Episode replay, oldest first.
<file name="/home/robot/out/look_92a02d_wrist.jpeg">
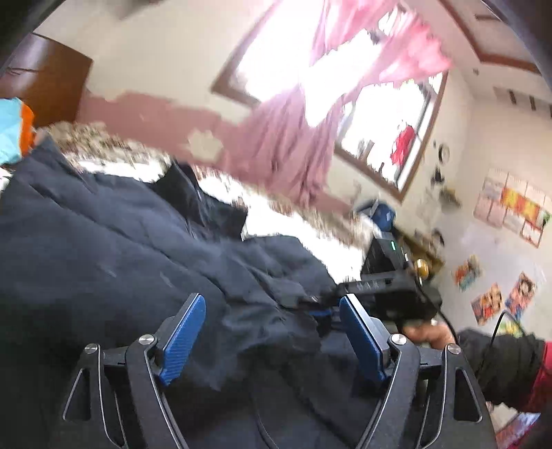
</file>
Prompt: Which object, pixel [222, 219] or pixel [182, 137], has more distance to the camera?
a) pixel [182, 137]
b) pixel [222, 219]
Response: a

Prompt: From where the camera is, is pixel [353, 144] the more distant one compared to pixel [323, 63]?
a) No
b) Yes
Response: b

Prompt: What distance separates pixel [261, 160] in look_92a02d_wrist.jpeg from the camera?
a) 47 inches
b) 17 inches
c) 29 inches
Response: a

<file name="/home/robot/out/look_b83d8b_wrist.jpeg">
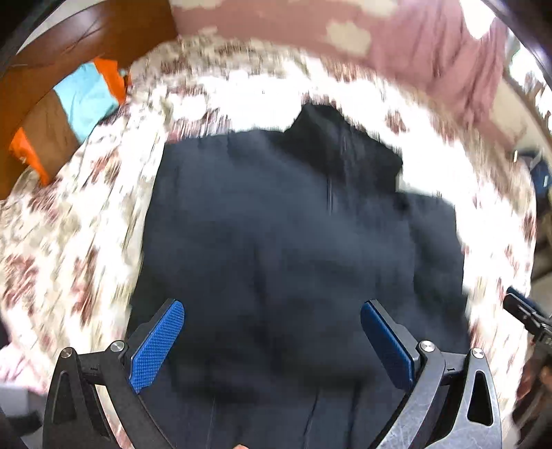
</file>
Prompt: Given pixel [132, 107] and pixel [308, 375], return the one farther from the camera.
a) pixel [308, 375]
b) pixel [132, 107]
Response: b

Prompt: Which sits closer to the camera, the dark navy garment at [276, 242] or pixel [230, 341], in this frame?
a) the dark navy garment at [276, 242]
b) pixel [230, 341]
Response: b

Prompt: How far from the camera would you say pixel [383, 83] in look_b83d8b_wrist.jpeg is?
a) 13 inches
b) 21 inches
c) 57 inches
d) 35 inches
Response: b

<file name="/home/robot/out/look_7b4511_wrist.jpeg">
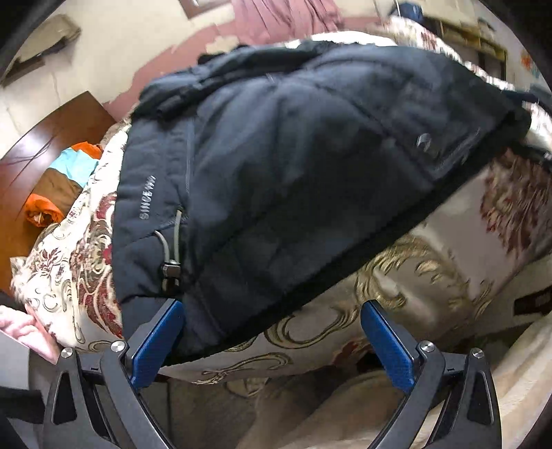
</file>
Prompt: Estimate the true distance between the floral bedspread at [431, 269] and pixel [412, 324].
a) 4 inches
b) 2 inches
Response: b

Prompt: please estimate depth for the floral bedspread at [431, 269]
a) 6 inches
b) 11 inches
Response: a

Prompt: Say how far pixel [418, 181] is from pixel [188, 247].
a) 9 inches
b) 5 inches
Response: b

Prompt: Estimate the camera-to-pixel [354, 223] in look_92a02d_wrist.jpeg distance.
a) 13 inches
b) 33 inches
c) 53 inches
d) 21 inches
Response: c

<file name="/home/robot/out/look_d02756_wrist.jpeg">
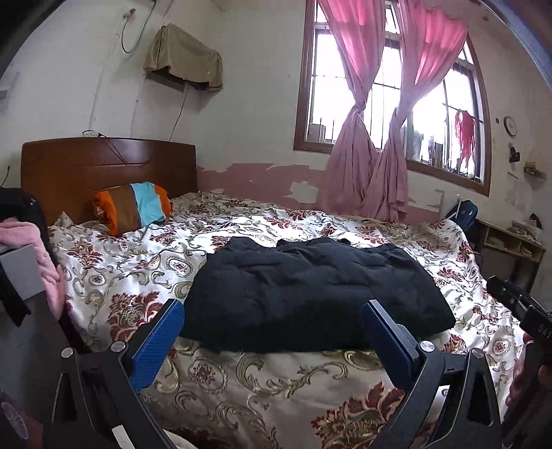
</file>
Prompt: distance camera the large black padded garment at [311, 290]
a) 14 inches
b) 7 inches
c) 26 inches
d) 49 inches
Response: a

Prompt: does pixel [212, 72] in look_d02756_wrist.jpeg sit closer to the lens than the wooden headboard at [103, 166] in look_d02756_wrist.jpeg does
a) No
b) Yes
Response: a

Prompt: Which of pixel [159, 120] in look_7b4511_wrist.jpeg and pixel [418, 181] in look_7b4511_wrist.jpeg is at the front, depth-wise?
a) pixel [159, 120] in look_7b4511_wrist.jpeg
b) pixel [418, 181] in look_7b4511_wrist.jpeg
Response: b

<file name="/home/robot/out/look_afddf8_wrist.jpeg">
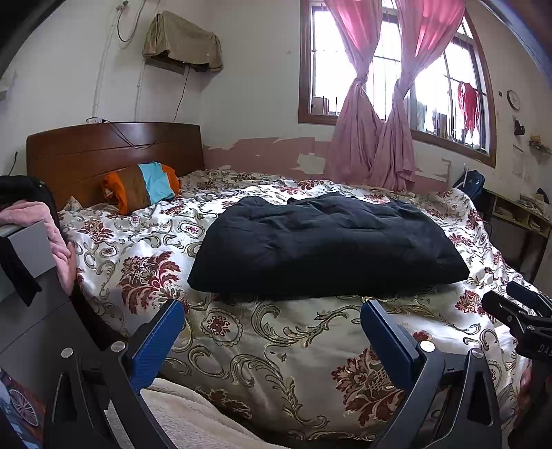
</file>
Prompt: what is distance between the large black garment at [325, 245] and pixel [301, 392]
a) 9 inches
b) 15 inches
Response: a

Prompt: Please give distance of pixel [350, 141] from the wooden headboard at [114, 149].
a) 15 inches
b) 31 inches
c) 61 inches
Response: c

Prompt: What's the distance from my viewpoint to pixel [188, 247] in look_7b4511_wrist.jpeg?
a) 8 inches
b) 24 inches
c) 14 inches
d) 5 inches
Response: d

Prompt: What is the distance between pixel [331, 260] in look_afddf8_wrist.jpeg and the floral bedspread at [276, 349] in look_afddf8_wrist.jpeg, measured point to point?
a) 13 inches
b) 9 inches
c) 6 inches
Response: c

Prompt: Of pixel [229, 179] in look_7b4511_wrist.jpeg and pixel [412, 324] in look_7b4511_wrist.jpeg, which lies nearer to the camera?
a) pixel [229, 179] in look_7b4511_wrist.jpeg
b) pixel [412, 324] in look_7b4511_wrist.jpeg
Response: a

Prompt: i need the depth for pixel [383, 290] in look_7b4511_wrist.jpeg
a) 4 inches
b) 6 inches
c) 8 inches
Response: b

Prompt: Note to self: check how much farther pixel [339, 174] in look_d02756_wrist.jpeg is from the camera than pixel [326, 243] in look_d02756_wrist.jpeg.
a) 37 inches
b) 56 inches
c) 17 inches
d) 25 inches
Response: a

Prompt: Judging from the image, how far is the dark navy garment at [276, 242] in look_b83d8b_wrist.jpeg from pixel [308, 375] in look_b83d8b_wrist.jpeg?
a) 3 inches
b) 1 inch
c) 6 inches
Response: c

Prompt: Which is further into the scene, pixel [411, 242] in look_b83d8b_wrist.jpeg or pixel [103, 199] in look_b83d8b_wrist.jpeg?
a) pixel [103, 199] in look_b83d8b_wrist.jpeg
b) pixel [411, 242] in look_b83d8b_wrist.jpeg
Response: a

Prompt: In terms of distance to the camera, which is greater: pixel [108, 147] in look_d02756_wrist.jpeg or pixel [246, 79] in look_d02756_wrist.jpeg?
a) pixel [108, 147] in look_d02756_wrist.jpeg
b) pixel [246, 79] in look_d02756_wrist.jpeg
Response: b

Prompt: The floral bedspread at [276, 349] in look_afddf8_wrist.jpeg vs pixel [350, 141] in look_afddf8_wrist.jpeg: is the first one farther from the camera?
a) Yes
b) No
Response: b

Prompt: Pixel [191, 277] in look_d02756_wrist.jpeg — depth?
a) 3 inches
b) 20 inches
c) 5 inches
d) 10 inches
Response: b

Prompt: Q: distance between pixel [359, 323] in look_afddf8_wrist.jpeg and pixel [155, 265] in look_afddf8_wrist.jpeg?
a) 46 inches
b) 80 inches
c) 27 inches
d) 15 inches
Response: d

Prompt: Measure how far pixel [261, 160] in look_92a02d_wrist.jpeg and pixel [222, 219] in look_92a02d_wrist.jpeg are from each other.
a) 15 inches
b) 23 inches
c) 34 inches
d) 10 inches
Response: c

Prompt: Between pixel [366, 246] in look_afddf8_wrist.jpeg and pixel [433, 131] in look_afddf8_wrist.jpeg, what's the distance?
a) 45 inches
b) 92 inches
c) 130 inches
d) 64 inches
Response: d

